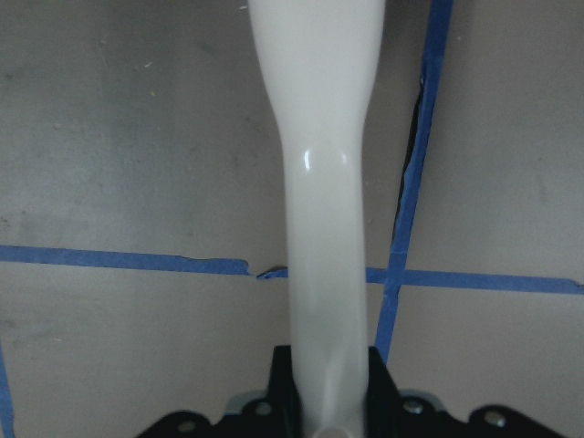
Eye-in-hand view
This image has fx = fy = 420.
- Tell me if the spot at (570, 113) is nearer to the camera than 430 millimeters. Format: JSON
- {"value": true}
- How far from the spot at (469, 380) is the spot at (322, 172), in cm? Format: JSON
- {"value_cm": 21.5}
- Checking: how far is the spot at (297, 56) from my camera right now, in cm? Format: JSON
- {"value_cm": 11.9}
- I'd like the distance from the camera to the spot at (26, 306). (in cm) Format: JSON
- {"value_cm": 24.8}
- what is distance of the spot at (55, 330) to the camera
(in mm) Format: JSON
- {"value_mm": 255}
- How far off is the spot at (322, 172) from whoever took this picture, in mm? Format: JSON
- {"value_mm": 123}
